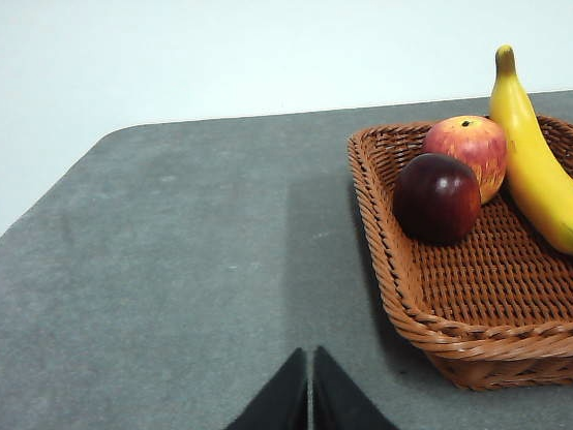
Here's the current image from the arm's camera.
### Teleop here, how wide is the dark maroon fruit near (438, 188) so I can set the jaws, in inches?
2.5 in

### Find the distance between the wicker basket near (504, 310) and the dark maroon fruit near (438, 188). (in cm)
9.3 cm

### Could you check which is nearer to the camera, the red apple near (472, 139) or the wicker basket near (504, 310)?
The wicker basket

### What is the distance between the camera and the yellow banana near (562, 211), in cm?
31.7 cm

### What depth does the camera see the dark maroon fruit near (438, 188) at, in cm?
32.7 cm

